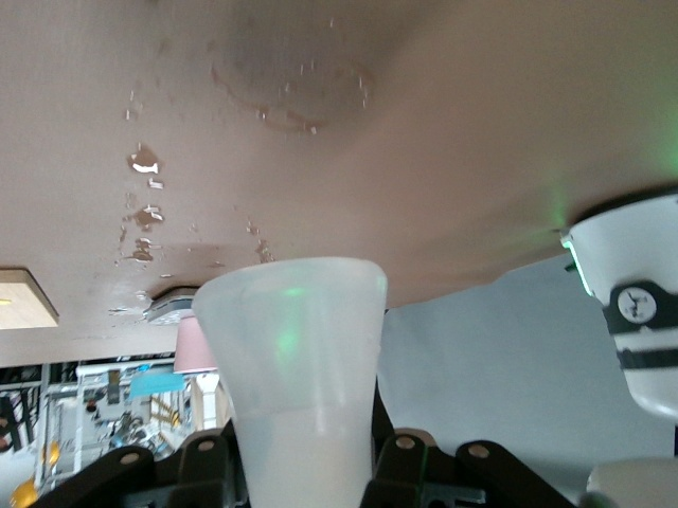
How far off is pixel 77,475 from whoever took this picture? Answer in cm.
10.1 centimetres
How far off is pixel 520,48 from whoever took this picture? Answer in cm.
21.1 centimetres
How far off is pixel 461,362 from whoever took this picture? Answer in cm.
175.1 centimetres
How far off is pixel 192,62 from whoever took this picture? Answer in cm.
19.3 centimetres
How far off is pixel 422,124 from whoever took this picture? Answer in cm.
26.9 centimetres
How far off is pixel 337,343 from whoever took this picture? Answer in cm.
11.7 centimetres
